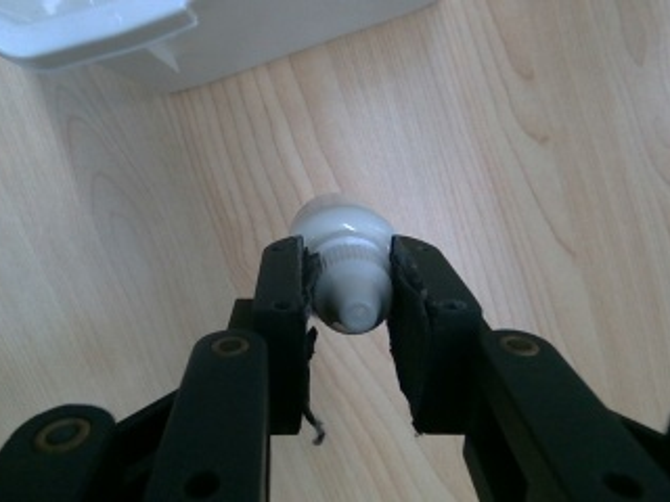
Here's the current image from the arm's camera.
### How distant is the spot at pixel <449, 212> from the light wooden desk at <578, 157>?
0.075m.

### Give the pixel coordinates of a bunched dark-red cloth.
Not in this picture.

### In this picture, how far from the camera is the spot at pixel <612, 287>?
0.263m.

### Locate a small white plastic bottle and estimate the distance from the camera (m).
<344, 260>, 0.101m

